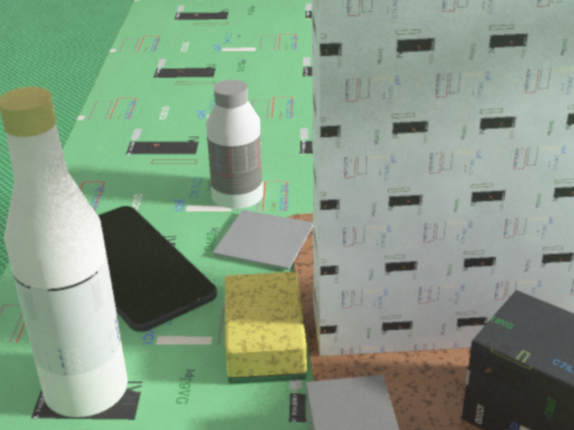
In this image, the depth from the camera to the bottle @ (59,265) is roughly 53.4 centimeters.
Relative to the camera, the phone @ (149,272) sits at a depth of 72.6 centimeters.
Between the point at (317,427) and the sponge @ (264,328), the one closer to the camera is the point at (317,427).
